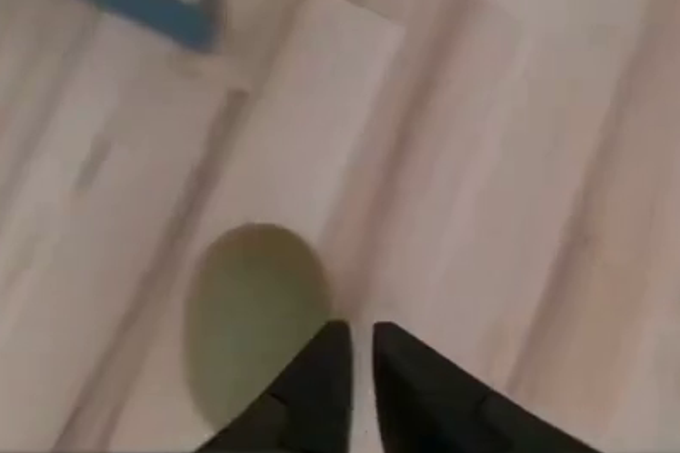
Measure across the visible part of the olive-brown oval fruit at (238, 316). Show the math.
True span ≈ 6.7 cm
Endpoints: (185, 374), (306, 244)
Span in pixels = √((306 - 185)² + (374 - 244)²) = 178 px
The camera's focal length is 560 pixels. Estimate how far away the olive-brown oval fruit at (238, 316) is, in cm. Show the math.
Distance = focal length × true span / span in pixels = 560 × 6.7 / 178 = 21.1 cm
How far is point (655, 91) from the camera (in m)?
0.228
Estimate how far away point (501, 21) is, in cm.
22.3
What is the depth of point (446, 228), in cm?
21.8
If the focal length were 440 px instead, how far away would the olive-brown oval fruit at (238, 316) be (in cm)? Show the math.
Distance = focal length × true span / span in pixels = 440 × 6.7 / 178 = 16.6 cm
